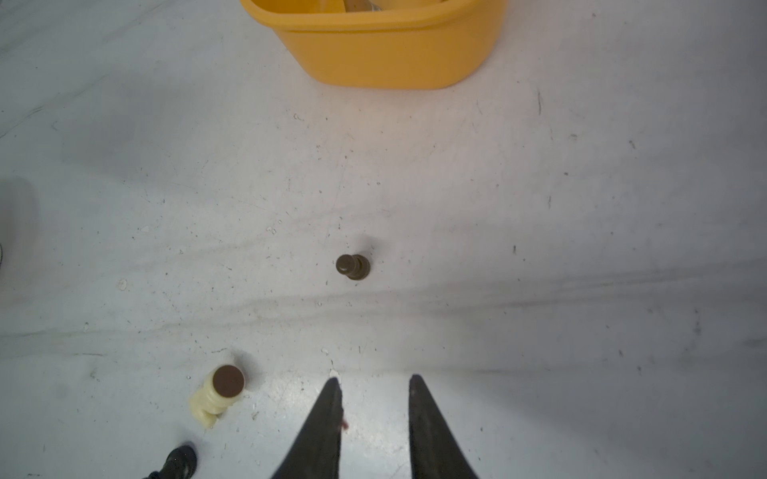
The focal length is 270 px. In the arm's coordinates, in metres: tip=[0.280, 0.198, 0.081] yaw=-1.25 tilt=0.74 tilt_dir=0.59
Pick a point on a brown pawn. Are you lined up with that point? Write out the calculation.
Brown pawn: at (352, 265)
Spot straight below the gripper: (401, 360)
Offset right in the picture ≈ -0.022 m
Offset up in the picture ≈ 0.050 m
Picture right, in the arm's axes = (cos(yaw), sin(yaw)) = (cos(-1.25), sin(-1.25)) = (0.315, -0.949)
Picture up, in the arm's axes = (-sin(yaw), cos(yaw)) = (0.949, 0.315)
Move = offset right * picture right + offset up * picture up = -0.022 * (0.315, -0.949) + 0.050 * (0.949, 0.315) = (0.041, 0.037) m
New position = tip + move = (0.280, 0.198) + (0.041, 0.037) = (0.321, 0.235) m
Length of the move = sqrt(0.041^2 + 0.037^2) = 0.055 m
Lined up (within 0.02 m)? 0.055 >= 0.02, so no
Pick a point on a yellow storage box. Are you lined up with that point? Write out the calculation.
Yellow storage box: at (406, 45)
Spot straight below the gripper: (401, 360)
Offset right in the picture ≈ 0.013 m
Offset up in the picture ≈ 0.151 m
Picture right, in the arm's axes = (cos(yaw), sin(yaw)) = (cos(-1.25), sin(-1.25)) = (0.315, -0.949)
Picture up, in the arm's axes = (-sin(yaw), cos(yaw)) = (0.949, 0.315)
Move = offset right * picture right + offset up * picture up = 0.013 * (0.315, -0.949) + 0.151 * (0.949, 0.315) = (0.147, 0.035) m
New position = tip + move = (0.280, 0.198) + (0.147, 0.035) = (0.427, 0.233) m
Length of the move = sqrt(0.147^2 + 0.035^2) = 0.151 m
Lined up (within 0.02 m)? 0.151 >= 0.02, so no
